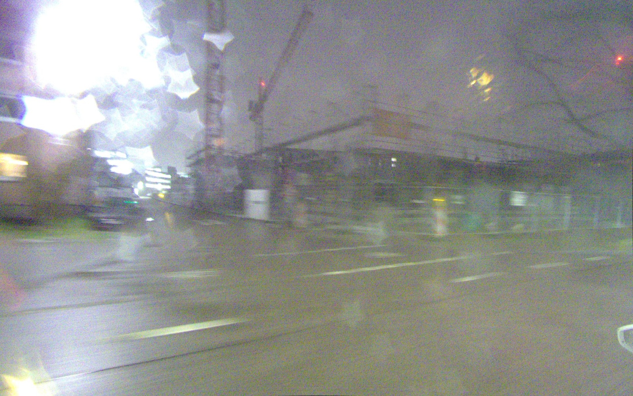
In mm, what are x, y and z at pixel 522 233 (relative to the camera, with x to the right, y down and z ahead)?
(9140, 1424, 14582)

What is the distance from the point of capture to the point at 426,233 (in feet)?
41.1

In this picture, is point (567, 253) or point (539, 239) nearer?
point (567, 253)

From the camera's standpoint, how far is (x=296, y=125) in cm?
1630

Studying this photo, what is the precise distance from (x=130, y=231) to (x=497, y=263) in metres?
14.3

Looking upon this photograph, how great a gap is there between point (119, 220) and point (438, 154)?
2128cm

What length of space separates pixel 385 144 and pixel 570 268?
15.5 meters

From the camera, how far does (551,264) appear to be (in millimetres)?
7974

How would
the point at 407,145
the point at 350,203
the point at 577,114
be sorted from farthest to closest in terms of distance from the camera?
the point at 350,203, the point at 407,145, the point at 577,114

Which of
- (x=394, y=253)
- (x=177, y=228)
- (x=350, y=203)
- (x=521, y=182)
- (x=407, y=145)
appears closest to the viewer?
(x=394, y=253)

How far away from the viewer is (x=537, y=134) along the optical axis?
18.7 meters

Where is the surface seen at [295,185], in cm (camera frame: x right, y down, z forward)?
(-123, -72, 1678)

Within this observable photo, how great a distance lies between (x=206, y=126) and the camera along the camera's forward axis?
42.6 m

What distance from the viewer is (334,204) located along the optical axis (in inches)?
1008

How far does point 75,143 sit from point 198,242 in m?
11.9

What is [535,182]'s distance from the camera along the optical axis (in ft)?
114

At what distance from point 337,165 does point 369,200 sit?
11.9 ft

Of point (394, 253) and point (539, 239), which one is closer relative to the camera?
point (394, 253)

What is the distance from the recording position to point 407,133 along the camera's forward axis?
22.8 m

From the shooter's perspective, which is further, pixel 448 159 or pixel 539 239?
pixel 448 159

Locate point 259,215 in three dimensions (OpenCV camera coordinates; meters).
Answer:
(-3.61, 0.88, 19.89)

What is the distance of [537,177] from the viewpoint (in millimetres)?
34494

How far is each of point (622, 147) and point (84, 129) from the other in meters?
29.4
